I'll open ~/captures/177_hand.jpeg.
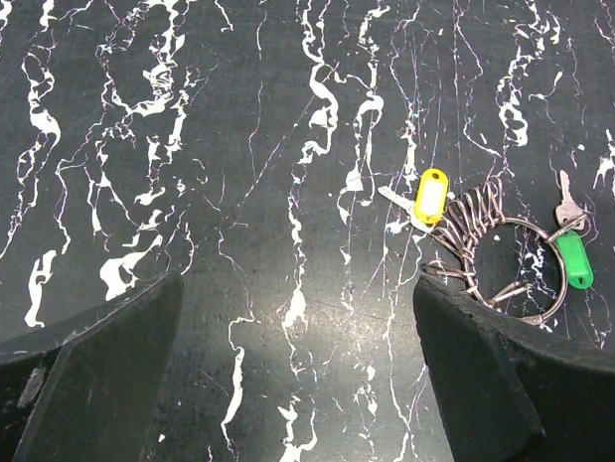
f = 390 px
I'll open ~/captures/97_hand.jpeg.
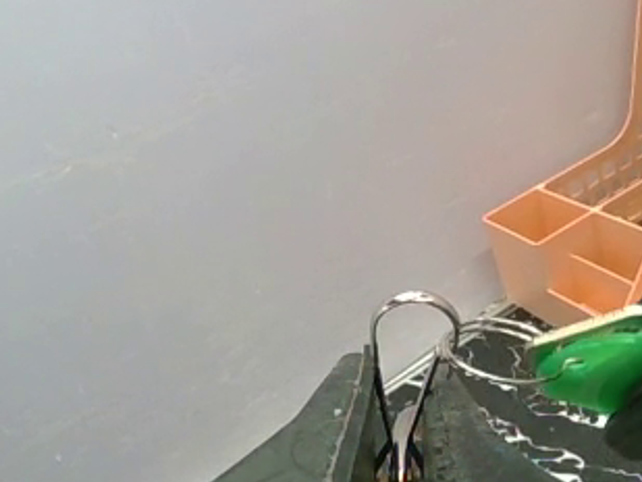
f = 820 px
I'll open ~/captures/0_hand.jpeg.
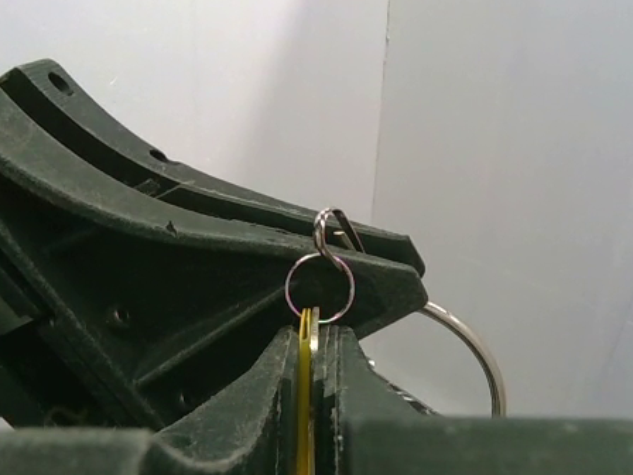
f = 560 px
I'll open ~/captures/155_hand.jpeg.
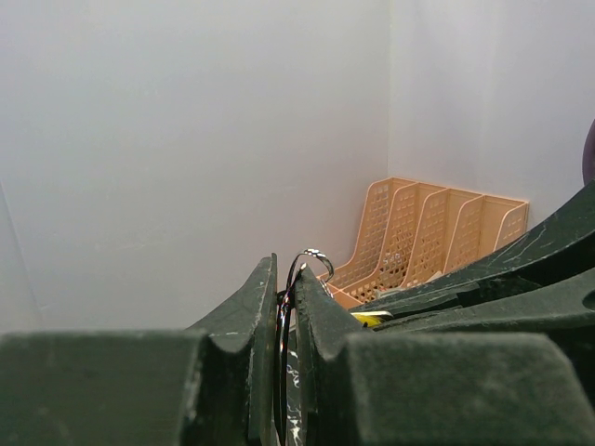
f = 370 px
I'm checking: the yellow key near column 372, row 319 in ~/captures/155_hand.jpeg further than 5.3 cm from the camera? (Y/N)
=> Y
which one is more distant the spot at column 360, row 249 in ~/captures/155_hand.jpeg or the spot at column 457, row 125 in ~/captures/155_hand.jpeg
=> Between the spot at column 360, row 249 in ~/captures/155_hand.jpeg and the spot at column 457, row 125 in ~/captures/155_hand.jpeg, the more distant from the lens is the spot at column 360, row 249 in ~/captures/155_hand.jpeg.
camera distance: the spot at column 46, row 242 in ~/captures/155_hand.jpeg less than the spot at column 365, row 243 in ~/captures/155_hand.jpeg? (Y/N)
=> Y
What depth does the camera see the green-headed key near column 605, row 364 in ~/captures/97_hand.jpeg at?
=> The distance from the camera to the green-headed key near column 605, row 364 in ~/captures/97_hand.jpeg comes out to 12 cm.
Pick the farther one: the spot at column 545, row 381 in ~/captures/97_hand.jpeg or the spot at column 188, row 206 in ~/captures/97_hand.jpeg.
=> Of the spot at column 545, row 381 in ~/captures/97_hand.jpeg and the spot at column 188, row 206 in ~/captures/97_hand.jpeg, the one sitting further away is the spot at column 188, row 206 in ~/captures/97_hand.jpeg.
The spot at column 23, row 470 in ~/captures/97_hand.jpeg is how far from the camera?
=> The spot at column 23, row 470 in ~/captures/97_hand.jpeg sits 62 cm from the camera.
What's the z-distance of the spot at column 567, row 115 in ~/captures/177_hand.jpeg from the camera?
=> The depth of the spot at column 567, row 115 in ~/captures/177_hand.jpeg is 35 cm.
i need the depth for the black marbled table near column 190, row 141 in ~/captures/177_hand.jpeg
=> Seen from the camera, the black marbled table near column 190, row 141 in ~/captures/177_hand.jpeg lies at a depth of 30 cm.
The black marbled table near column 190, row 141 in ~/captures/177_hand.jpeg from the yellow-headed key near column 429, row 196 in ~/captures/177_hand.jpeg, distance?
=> Measured point to point, the black marbled table near column 190, row 141 in ~/captures/177_hand.jpeg and the yellow-headed key near column 429, row 196 in ~/captures/177_hand.jpeg are 19 cm apart.
